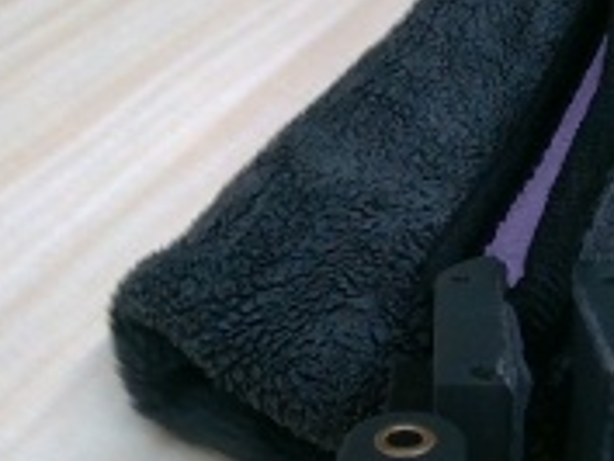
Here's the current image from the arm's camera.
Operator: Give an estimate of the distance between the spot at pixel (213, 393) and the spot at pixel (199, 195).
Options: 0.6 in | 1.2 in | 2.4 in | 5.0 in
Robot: 2.4 in
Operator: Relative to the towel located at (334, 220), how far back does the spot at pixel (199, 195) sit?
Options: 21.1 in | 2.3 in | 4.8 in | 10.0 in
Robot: 2.3 in
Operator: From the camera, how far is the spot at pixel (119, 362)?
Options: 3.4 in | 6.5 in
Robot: 6.5 in
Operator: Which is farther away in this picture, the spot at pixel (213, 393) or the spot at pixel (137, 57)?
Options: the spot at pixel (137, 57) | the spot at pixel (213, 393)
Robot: the spot at pixel (137, 57)
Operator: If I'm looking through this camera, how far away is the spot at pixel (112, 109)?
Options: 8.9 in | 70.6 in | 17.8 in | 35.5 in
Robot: 8.9 in
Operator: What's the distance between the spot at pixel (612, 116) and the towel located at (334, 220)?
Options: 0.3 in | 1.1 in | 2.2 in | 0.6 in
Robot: 2.2 in
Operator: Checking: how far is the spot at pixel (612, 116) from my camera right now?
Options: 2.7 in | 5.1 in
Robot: 5.1 in
